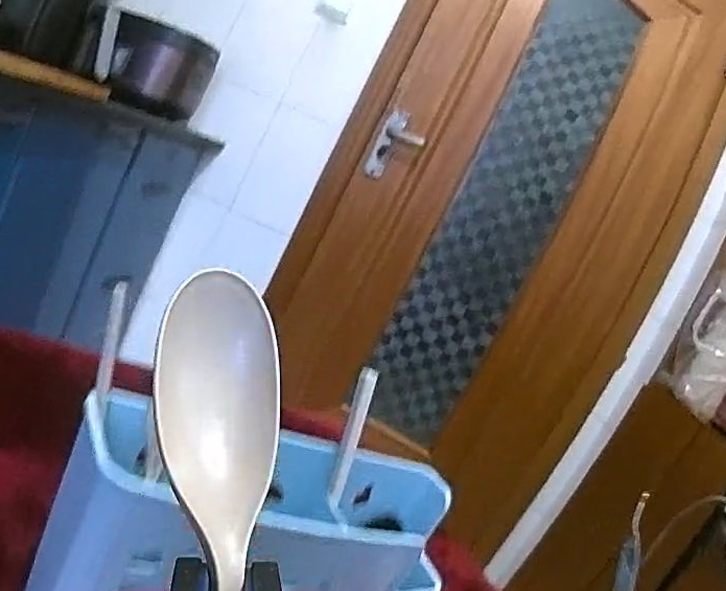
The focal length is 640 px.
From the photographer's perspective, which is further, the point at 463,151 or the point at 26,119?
the point at 463,151

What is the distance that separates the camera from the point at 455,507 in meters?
1.640

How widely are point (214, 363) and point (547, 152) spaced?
1539 mm

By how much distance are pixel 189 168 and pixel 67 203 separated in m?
0.520

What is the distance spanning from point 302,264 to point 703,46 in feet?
4.050

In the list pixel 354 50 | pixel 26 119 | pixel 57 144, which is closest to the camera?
pixel 26 119

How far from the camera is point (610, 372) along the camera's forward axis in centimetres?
156.9

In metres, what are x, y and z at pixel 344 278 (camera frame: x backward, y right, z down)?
(-1.596, -0.046, -0.041)

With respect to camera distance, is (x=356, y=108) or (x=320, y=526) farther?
(x=356, y=108)

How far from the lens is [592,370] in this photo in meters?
1.572

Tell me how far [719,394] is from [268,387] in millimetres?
1310

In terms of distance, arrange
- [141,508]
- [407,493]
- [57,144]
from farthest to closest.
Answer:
[57,144]
[407,493]
[141,508]

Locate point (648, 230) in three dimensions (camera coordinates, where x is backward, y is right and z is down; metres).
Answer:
(-1.524, 0.726, -0.186)

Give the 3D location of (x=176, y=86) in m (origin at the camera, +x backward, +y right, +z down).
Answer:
(-1.355, -0.395, -0.480)

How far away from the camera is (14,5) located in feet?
3.161

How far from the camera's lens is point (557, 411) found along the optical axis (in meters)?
1.590

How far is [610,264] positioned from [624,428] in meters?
0.399

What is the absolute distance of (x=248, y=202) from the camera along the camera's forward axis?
158.9cm

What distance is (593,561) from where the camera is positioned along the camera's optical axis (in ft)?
4.070

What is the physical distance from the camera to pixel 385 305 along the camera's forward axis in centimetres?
159.7

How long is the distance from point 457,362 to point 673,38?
3.442 feet

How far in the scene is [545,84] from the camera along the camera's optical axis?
151.4cm

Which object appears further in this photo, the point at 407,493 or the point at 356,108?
the point at 356,108
